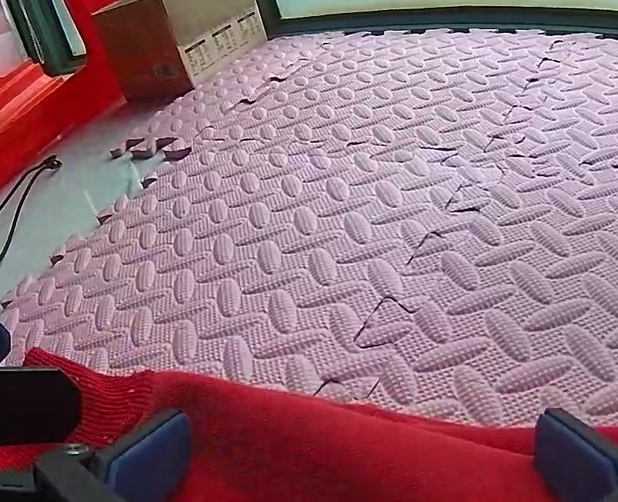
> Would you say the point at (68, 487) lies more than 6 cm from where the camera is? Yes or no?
Yes.
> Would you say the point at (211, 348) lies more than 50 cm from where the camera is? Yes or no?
No.
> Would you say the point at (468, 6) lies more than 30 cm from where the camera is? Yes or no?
Yes.
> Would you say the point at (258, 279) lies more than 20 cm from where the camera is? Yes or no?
Yes.
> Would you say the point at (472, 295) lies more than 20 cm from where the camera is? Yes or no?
Yes.
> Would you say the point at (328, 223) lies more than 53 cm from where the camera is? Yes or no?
No.
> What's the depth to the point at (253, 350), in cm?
27.3
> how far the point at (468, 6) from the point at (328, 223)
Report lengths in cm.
44.1
